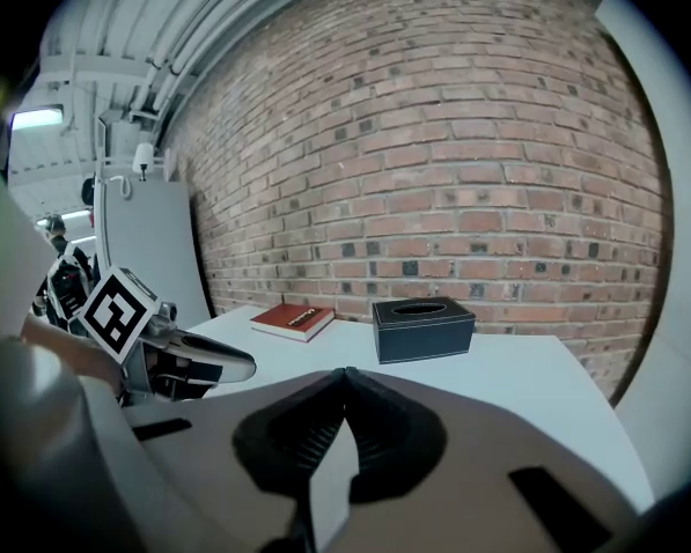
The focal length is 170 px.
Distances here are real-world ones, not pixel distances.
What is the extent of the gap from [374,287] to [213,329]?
2.012ft

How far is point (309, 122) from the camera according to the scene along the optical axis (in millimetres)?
464

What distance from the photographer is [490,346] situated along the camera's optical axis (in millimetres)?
320

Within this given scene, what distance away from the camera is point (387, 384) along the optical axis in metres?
0.08

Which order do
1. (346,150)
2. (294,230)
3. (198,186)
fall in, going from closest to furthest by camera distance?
(346,150)
(294,230)
(198,186)

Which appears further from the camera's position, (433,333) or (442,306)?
(442,306)

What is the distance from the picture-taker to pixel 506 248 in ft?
1.08

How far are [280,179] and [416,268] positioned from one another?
53.9cm

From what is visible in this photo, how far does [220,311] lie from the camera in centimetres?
98.0

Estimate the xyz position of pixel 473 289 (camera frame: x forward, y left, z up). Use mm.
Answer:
(386, -328, -33)

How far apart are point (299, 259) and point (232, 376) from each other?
480mm

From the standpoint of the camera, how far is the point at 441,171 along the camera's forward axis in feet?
1.18

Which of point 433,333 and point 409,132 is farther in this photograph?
point 409,132

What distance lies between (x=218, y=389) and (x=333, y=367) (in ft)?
0.85

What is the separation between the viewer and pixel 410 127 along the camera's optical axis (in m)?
0.36

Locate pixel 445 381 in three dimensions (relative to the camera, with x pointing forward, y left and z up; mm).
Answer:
(262, -180, -190)

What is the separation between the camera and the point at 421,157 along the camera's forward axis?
368 millimetres

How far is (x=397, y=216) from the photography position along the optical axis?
431mm

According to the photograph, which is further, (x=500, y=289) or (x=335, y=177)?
(x=335, y=177)

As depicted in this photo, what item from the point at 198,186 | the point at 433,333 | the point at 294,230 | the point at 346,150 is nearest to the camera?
the point at 433,333

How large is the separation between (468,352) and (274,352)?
18.38 inches

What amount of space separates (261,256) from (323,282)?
31.4 centimetres

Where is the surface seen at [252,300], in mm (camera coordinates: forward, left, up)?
(779, 443, -112)
